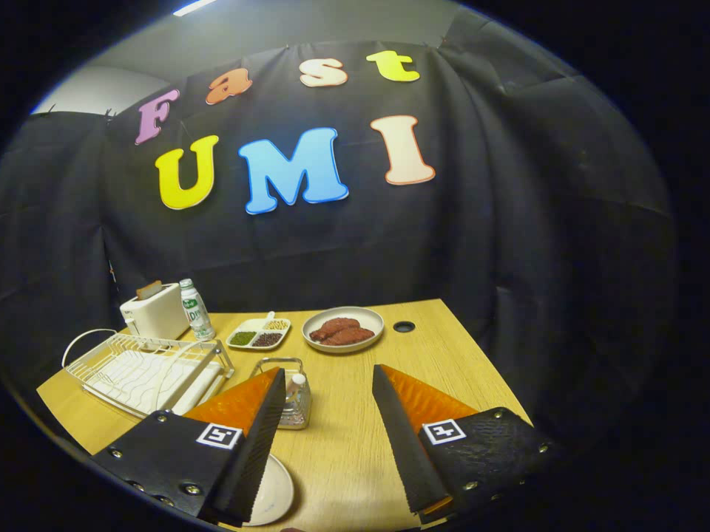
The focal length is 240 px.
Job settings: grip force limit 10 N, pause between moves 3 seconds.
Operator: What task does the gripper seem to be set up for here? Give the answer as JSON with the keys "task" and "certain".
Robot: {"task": "handling food or kitchen items on a table", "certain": false}
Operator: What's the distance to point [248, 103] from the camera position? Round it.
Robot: 25 in
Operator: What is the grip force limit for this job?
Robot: 10 N
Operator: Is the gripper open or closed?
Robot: It is open.
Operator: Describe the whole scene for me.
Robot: A two-fingered gripper with black and orange fingers reaches over a light wooden table. On the table are a toaster, a bottle, a white dish rack, a divided dish, a wire basket, a plate, and a dish of reddish-brown food. Behind it hangs a black curtain with colorful letters spelling "Fast UMI".
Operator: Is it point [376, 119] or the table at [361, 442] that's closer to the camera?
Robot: the table at [361, 442]
